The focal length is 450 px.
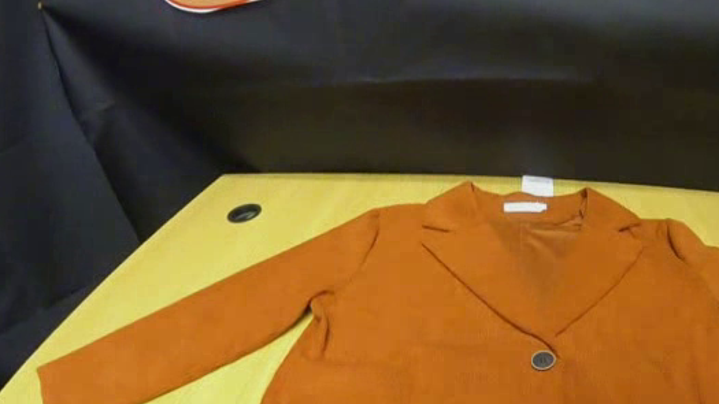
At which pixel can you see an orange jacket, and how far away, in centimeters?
(469, 403), 28.7 centimeters

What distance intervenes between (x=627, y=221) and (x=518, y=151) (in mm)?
199

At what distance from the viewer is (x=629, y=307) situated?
34.1 cm

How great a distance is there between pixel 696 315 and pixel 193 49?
2.488 ft

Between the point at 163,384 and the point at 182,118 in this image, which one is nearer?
the point at 163,384

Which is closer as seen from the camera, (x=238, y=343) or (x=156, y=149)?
(x=238, y=343)

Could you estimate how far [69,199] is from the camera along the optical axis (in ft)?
2.393

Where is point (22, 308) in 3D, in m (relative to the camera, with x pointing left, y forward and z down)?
(0.719, 0.696, 0.218)

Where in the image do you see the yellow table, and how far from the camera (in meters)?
(140,280), 0.532 meters

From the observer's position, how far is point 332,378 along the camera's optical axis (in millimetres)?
338

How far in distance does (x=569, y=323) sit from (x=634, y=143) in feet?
1.122

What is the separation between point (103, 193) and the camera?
766 millimetres

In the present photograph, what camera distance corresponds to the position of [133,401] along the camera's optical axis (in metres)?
0.333

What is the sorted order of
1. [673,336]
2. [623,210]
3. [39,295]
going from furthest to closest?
1. [39,295]
2. [623,210]
3. [673,336]

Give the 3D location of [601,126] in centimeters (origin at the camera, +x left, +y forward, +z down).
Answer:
(-32.1, 52.0, -12.6)

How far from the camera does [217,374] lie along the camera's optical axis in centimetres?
36.1

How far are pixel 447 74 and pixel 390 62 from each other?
0.075 metres

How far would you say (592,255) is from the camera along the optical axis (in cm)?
42.0

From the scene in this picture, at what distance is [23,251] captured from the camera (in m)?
0.684
